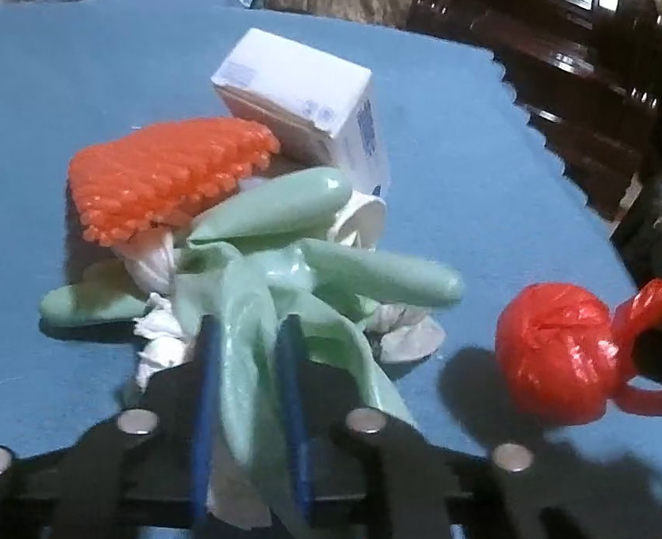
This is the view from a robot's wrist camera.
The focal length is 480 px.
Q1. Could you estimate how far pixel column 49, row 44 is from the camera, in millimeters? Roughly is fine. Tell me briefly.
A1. About 341 mm from the camera.

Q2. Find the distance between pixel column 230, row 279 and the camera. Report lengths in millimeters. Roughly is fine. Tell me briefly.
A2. About 129 mm from the camera.

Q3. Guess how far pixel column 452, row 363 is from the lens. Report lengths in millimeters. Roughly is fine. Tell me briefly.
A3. 206 mm or so.

